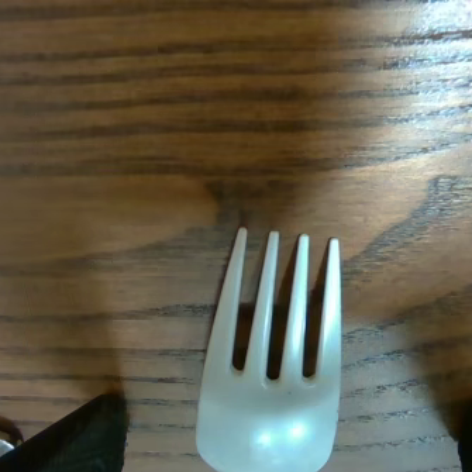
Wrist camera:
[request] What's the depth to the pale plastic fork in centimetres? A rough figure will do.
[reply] I'd estimate 8 cm.
